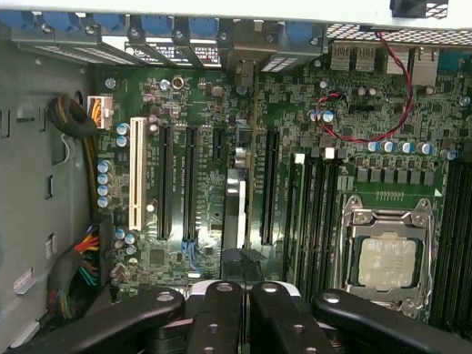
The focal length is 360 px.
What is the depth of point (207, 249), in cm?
28.8
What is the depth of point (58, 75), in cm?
22.8
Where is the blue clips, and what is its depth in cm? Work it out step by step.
Position in the image: (156, 23)
Endpoints: (142, 26), (172, 26)
Size in pixels = 172 - 142 = 30 px
Actual size ≈ 1.3 cm
Depth = focal length × actual size / size in pixels = 360 × 1.3 / 30 = 15.6 cm
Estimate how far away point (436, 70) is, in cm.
26.7
